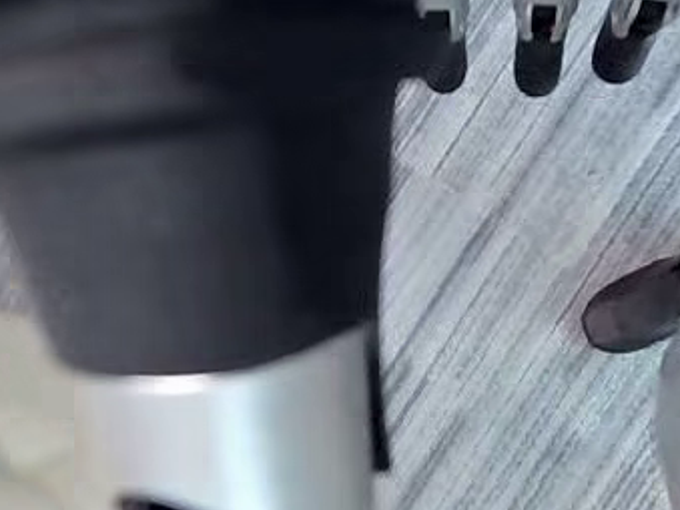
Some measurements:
Please give distance of the spot at pixel (x=602, y=129) from the spot at pixel (x=542, y=294). In cm, please. Number only.
17.2

In terms of depth, which comes first from the camera: the spot at pixel (x=602, y=129) or the spot at pixel (x=203, y=211)?
spot at pixel (x=203, y=211)

Where along the depth axis is the spot at pixel (x=211, y=243), counting from the camera? In cm, please. Number only.
4.7

Depth reading at the spot at pixel (x=554, y=428)? In cm, please. Number only.
55.0

What's the distance to the spot at pixel (x=544, y=5) from the camera position? In cm, please. Number only.
13.7

Distance of the spot at pixel (x=572, y=442) from the lens? In cm, please. Number only.
54.1

what depth is the spot at pixel (x=542, y=294) at
In cm, please. Number only.
56.5

